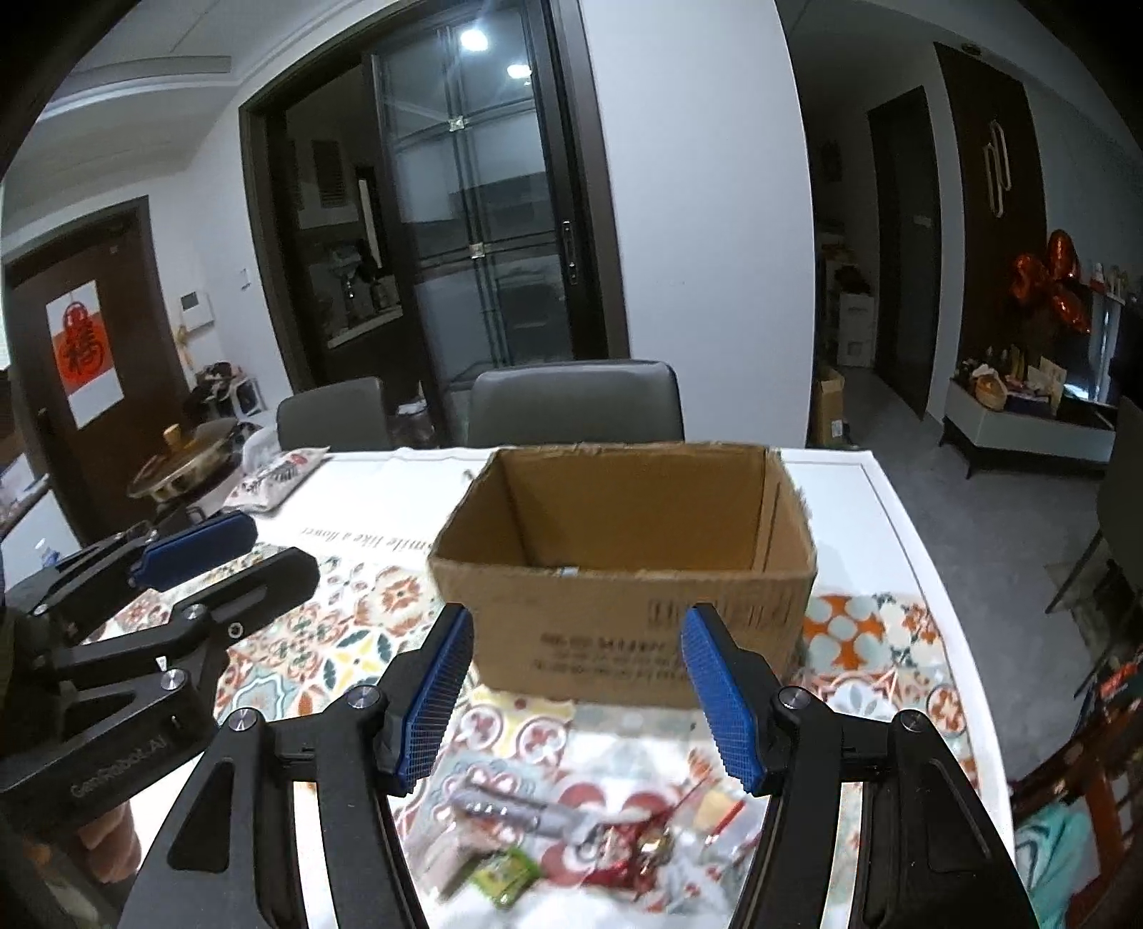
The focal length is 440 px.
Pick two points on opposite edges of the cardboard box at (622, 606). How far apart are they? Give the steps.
Actual size ~ 20.1 cm
Opposite edges: (622, 446), (622, 703)
Apparent size = 703 - 446 = 257 px
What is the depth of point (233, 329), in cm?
161.0
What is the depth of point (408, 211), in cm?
130.7
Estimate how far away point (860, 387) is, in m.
2.573
